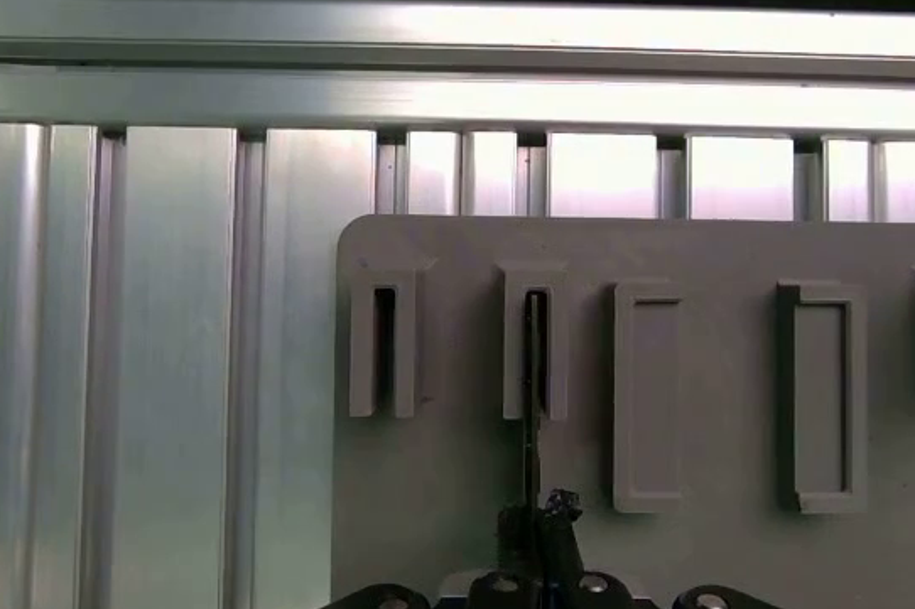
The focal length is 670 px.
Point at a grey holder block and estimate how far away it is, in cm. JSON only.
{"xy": [821, 316], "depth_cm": 17.3}
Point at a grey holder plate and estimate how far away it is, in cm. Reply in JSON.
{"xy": [753, 434], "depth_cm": 18.0}
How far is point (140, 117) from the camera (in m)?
0.19
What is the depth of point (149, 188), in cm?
18.6
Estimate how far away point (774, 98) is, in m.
0.19
